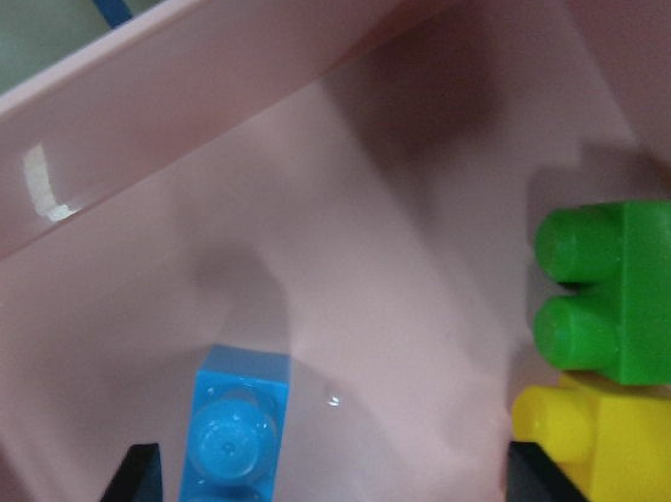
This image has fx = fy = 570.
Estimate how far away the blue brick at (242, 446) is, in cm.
17.8
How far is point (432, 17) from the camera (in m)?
0.223
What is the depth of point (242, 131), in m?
0.225
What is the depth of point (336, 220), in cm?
22.7
